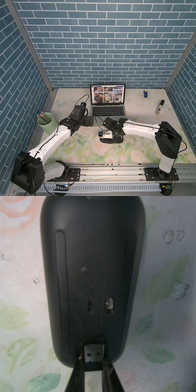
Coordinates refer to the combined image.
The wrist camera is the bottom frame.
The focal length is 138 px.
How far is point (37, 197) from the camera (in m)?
0.08
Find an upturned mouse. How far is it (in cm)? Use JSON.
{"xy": [91, 256], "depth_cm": 7.1}
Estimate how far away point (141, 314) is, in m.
0.12
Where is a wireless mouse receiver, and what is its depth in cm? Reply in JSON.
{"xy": [93, 352], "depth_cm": 8.8}
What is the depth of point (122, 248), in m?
0.07
